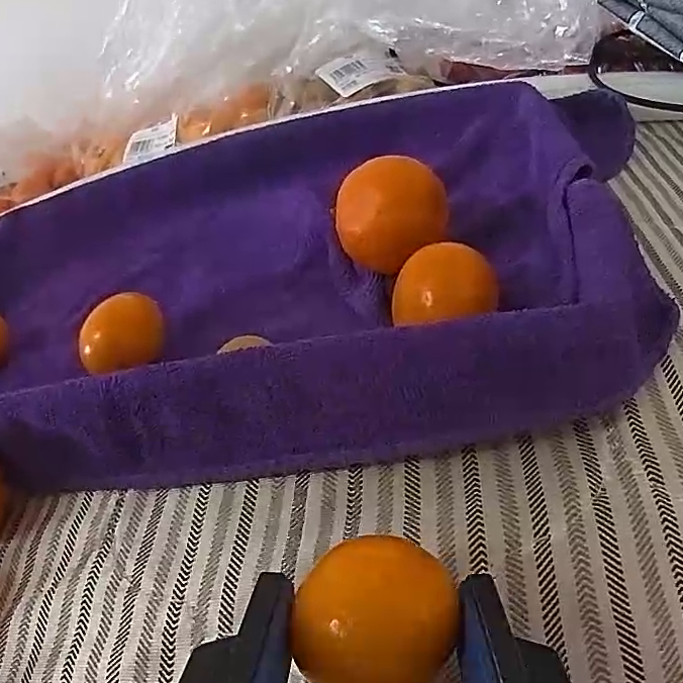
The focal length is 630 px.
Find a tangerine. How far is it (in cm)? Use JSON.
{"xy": [374, 621], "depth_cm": 10.4}
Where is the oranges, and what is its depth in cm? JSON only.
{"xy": [391, 212], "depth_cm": 19.9}
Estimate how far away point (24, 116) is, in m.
0.449
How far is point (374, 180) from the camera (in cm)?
20.1
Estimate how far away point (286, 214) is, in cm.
28.0
